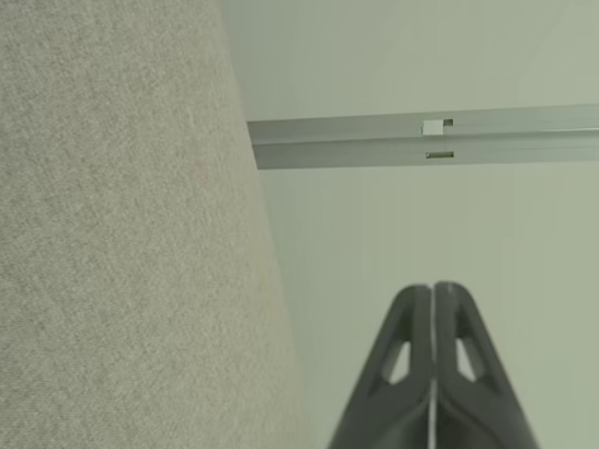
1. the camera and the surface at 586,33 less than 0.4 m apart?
no
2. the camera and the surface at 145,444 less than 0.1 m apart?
no
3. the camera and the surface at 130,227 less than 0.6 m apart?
yes
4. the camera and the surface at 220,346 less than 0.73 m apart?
yes
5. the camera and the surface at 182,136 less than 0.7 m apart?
yes
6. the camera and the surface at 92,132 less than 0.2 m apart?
no
